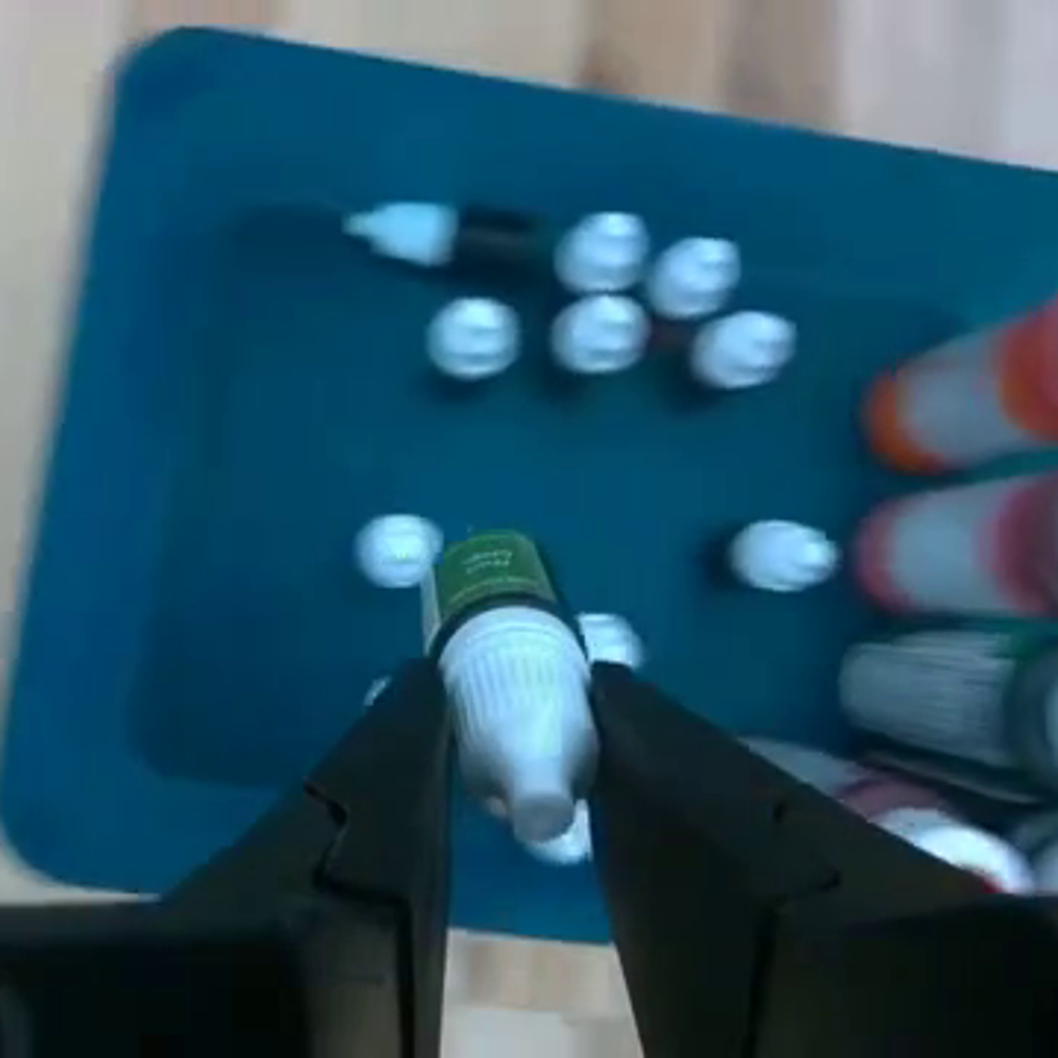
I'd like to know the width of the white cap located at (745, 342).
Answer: About 2.5 centimeters.
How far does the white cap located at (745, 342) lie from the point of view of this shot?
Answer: About 24.1 centimeters.
